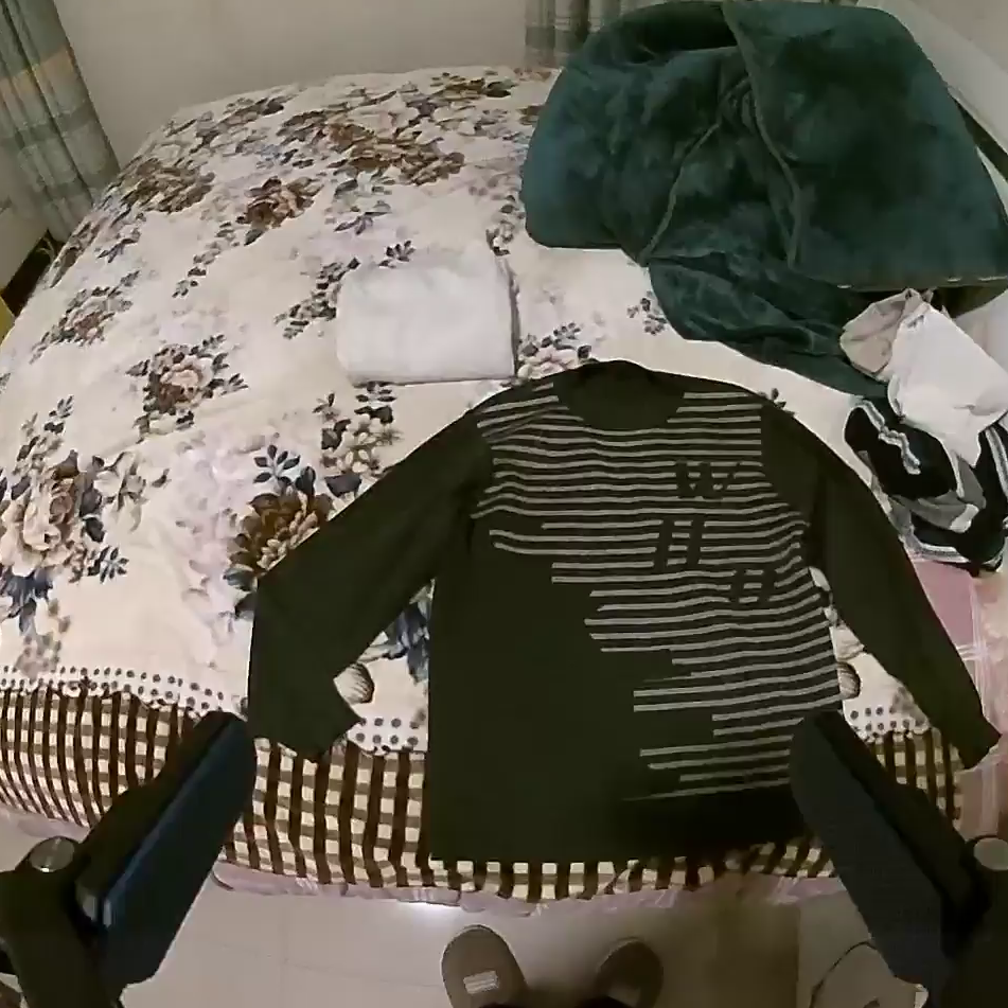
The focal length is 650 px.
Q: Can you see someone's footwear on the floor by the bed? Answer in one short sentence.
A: Yes, a pair of shoes or slippers is visible on the floor at the bottom of the view.
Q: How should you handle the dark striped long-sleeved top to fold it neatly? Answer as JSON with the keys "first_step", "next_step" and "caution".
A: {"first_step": "smooth the top flat and fold each sleeve in across the body", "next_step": "bring the hem up toward the neckline", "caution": "grip only the top's fabric so the bedding isn't pulled along with it"}
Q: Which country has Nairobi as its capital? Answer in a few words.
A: Kenya
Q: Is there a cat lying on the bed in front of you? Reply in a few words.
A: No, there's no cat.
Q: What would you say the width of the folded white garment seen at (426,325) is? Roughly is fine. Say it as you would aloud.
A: eight inches
